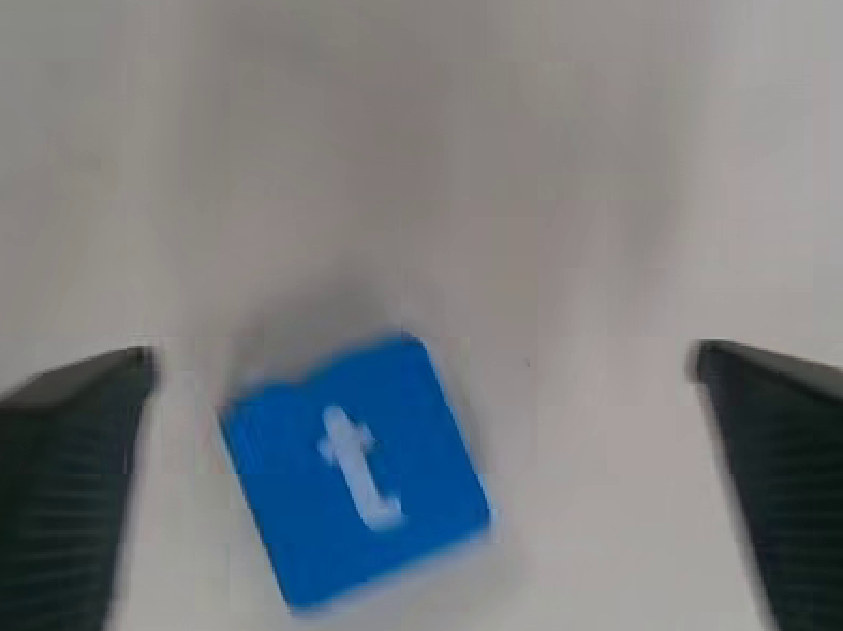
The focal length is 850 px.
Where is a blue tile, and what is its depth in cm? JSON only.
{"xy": [361, 483], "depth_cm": 11.6}
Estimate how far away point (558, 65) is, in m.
0.150
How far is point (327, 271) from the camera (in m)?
0.139
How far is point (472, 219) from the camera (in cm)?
14.3
